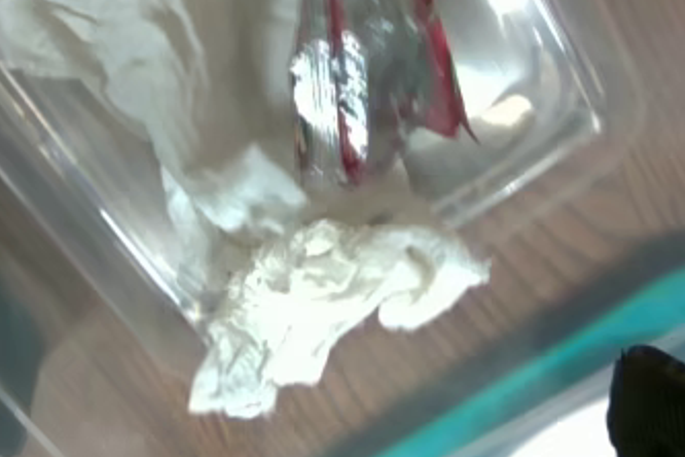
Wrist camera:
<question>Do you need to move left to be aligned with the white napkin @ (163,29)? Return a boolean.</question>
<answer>True</answer>
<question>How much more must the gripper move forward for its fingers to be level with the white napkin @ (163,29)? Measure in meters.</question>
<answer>About 0.084 m.</answer>
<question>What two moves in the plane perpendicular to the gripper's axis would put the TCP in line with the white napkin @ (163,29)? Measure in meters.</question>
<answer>0.031 m left; 0.024 m up.</answer>
